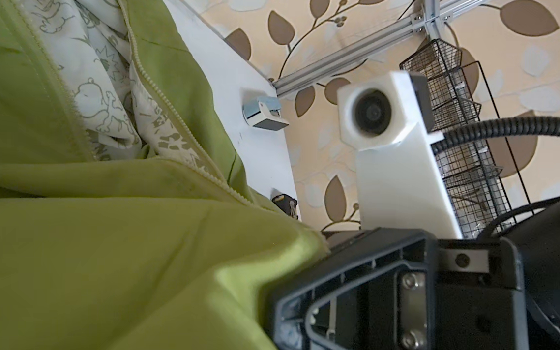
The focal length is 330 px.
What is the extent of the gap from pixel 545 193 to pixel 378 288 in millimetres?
690

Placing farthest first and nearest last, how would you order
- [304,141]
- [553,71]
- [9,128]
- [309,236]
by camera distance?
[304,141] → [553,71] → [9,128] → [309,236]

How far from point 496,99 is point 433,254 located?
70.8 cm

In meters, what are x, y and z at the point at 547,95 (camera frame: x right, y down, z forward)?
(0.550, -0.151, 0.671)

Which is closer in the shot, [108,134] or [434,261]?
[434,261]

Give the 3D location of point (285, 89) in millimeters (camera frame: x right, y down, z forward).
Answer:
(18, -222, 933)

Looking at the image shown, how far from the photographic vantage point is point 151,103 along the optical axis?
319mm

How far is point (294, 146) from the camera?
0.917 metres

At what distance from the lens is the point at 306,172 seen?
0.888m

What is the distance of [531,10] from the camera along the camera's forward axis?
713 millimetres

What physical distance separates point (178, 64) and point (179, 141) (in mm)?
108

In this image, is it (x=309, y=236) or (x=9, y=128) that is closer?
(x=309, y=236)

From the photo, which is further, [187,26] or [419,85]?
[187,26]

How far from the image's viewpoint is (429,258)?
15.0 cm

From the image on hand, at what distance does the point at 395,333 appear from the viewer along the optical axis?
0.138m

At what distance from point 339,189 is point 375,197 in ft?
2.144

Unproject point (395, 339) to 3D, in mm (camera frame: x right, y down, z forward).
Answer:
(50, 66, 137)

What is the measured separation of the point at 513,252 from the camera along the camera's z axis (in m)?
0.142

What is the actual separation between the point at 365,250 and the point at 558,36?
82.7 cm

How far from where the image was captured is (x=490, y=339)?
0.134m

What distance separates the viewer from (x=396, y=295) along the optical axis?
0.143 metres

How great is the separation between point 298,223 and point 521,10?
2.817 feet

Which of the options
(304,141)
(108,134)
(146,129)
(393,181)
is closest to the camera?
(393,181)
